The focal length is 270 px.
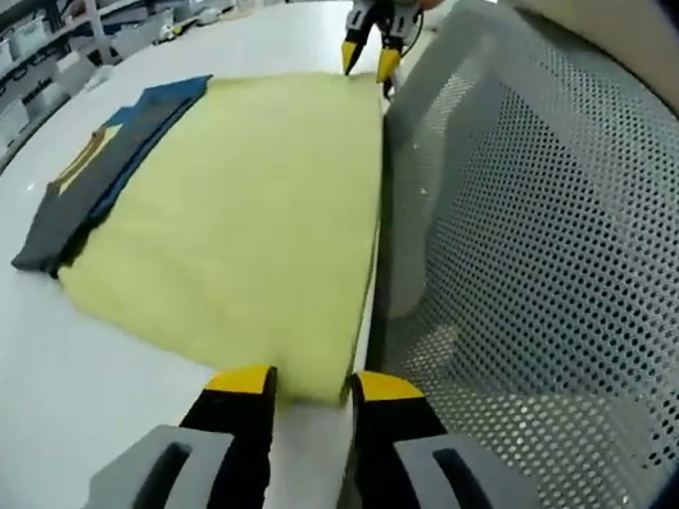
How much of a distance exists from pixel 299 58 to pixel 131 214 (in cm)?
37.5

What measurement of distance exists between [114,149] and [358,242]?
1.072ft

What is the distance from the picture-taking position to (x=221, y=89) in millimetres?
307

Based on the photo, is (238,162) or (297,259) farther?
(238,162)

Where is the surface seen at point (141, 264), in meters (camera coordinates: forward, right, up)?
(0.157, -0.140, -0.008)

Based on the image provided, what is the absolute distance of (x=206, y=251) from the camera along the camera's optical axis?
16.4cm

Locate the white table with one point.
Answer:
(42, 366)

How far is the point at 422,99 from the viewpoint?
21.2cm

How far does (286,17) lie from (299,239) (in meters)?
1.059

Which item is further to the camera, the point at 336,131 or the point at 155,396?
the point at 336,131

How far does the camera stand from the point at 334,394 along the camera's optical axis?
0.123 meters

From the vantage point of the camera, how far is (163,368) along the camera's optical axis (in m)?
0.122

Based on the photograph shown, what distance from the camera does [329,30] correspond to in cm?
53.0

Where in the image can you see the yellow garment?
[241, 207]

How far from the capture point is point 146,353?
0.412 ft

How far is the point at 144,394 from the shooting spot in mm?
112

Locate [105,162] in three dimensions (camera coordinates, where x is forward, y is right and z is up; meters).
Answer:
(0.223, -0.279, 0.112)

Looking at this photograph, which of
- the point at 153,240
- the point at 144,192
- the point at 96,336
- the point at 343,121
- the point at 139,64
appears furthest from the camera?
the point at 139,64

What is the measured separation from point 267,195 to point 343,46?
255 millimetres
